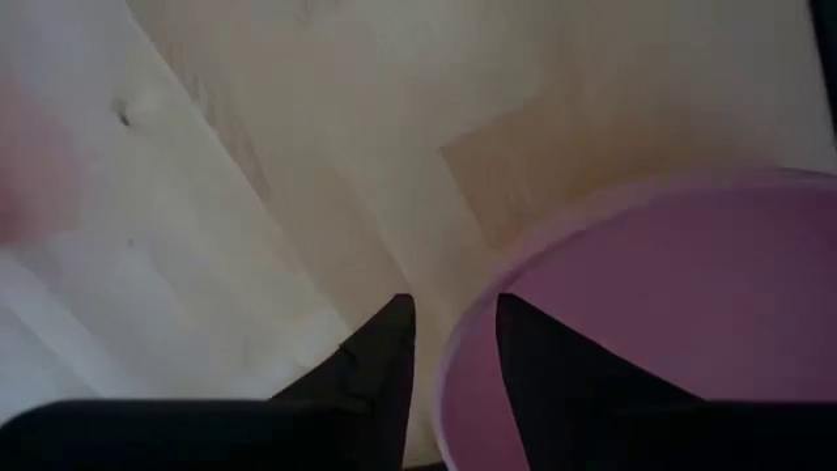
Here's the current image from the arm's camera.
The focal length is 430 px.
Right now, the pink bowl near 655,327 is 4.1 inches from the gripper tips.
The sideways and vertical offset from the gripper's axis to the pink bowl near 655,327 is 3.3 inches to the right and 1.4 inches down.
